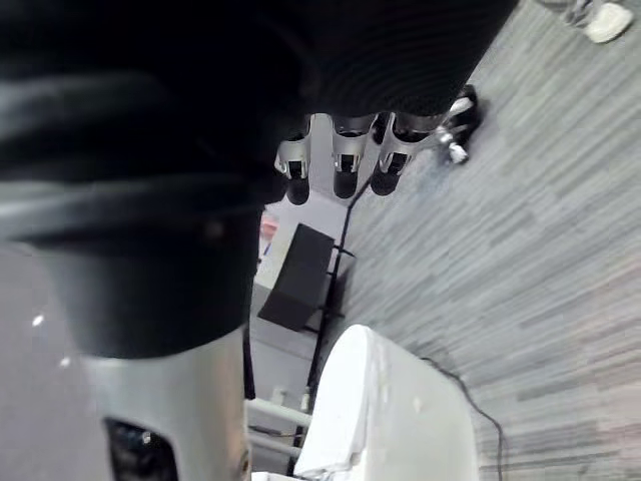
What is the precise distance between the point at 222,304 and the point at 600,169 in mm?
1079

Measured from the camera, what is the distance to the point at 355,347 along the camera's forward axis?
3.268 ft

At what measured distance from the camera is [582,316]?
70.0 cm

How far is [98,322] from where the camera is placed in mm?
53

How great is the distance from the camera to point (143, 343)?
5.5 cm

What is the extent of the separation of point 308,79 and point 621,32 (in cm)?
132.5

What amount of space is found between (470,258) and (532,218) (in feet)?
0.782

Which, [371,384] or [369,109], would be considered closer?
[369,109]

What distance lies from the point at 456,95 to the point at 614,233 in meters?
0.911

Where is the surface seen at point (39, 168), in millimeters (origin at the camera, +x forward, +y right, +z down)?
(47, -43, -13)

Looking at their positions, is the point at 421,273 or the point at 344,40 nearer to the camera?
the point at 344,40

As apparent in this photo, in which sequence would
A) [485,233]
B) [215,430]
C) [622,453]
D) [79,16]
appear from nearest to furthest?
[79,16] → [215,430] → [622,453] → [485,233]

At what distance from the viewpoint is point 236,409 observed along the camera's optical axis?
0.068 meters

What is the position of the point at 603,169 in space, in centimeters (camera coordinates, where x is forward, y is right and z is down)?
(77.2, 75.7, -21.4)

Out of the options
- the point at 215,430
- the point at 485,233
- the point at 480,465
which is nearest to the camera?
the point at 215,430

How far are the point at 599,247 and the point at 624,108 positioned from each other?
39.0 cm

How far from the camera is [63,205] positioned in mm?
47

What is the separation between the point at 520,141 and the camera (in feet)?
3.536

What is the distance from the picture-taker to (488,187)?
1143 mm

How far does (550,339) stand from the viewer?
0.749 m

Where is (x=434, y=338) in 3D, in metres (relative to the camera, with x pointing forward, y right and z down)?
(1.121, 0.454, 0.319)

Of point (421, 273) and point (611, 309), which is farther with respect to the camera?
point (421, 273)

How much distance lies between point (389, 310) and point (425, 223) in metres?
0.454
